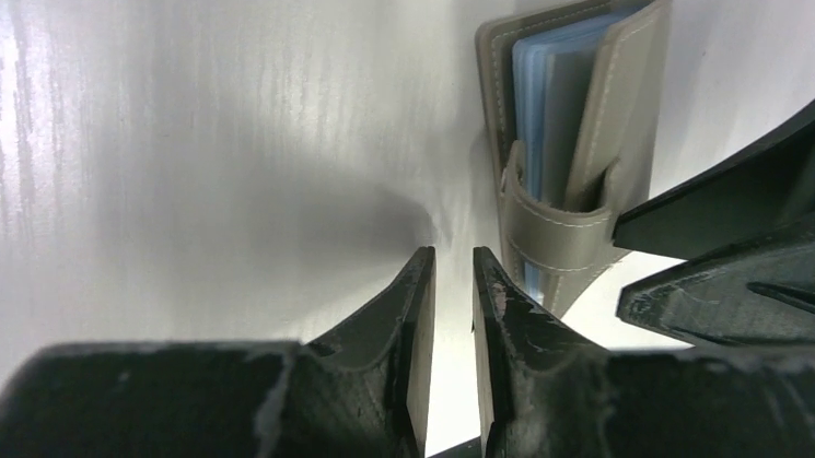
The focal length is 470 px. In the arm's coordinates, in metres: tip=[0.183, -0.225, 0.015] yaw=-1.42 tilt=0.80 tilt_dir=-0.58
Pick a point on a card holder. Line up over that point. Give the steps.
Card holder: pixel (556, 239)
Spot straight below the gripper: (437, 246)
Offset right in the picture ~ 0.015 m
Offset up in the picture ~ 0.012 m
Picture right, in the arm's axes = (cos(yaw), sin(yaw)) = (cos(-1.42), sin(-1.42)) = (0.150, -0.989)
Picture up, in the arm's axes = (-sin(yaw), cos(yaw)) = (0.989, 0.150)
Move = offset right * picture right + offset up * picture up = 0.015 * (0.150, -0.989) + 0.012 * (0.989, 0.150) = (0.014, -0.013) m
Target = tip + move = (0.183, -0.225) + (0.014, -0.013) = (0.197, -0.238) m
Length of the move = sqrt(0.014**2 + (-0.013)**2) = 0.019 m
Lined up to begin with (within 0.02 m)? 0.019 < 0.02, so yes
